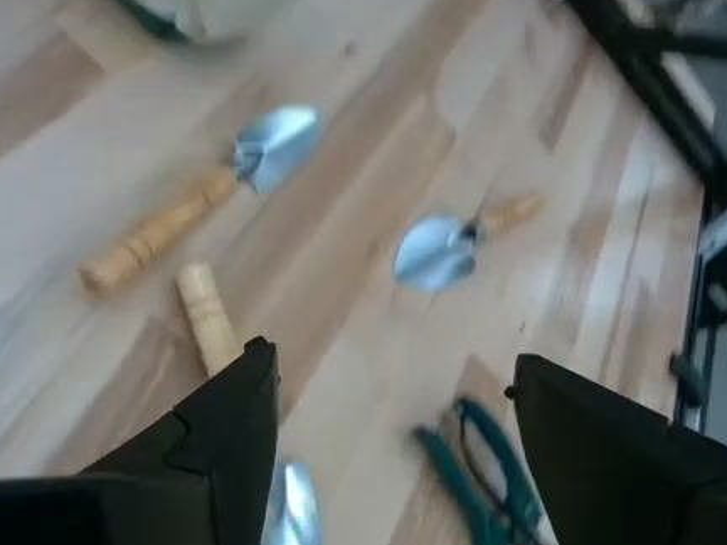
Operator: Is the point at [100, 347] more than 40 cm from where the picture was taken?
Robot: no
